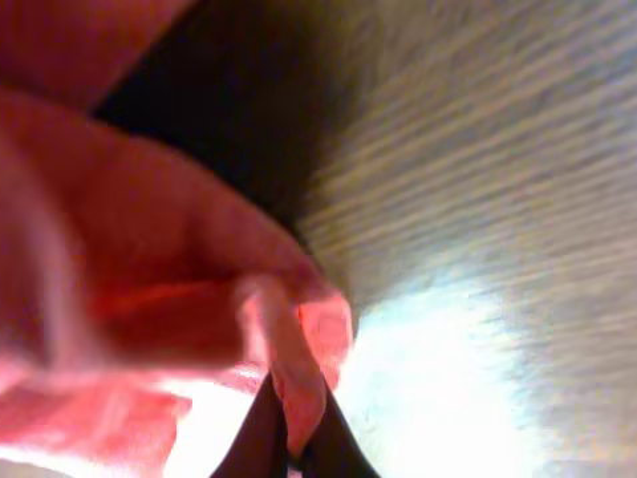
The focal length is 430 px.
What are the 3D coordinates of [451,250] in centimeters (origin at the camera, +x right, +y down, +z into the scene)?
(2.2, 0.2, 7.2)

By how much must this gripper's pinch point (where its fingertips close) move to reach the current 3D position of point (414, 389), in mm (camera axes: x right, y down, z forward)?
(29, 4, 14)

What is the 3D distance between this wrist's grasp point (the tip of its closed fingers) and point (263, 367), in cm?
1.0

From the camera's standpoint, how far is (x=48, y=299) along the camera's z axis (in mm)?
90

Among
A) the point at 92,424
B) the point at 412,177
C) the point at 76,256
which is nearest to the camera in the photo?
the point at 412,177

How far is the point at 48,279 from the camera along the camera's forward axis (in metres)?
0.088

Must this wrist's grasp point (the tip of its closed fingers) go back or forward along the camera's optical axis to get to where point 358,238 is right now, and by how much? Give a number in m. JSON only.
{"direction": "back", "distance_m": 0.020}

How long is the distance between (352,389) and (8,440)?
9.8cm

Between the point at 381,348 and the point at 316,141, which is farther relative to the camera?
the point at 381,348

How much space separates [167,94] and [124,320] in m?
0.054

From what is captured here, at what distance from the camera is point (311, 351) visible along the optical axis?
9.8cm

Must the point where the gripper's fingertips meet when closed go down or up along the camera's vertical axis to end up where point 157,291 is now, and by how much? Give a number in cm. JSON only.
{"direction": "up", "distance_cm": 2.3}

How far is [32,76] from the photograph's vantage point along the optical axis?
6.6 centimetres

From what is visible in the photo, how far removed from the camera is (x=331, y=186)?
68mm

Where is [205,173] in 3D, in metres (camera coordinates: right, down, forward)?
(-0.019, -0.011, 0.073)

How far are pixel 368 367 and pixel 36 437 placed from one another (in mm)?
97

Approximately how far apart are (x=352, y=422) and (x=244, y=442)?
76 millimetres

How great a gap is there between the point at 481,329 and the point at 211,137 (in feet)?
0.204

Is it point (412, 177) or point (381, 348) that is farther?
point (381, 348)

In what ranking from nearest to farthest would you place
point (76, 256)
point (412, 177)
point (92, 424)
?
point (412, 177), point (76, 256), point (92, 424)

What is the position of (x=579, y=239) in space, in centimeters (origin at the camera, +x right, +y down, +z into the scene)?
(3.8, 0.0, 6.5)

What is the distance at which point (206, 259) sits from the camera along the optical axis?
3.32 inches

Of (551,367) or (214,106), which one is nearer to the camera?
(214,106)

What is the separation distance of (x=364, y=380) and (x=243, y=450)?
0.183 feet

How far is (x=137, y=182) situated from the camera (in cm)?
7.4

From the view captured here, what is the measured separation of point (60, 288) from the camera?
8.9cm

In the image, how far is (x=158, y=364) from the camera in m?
0.097
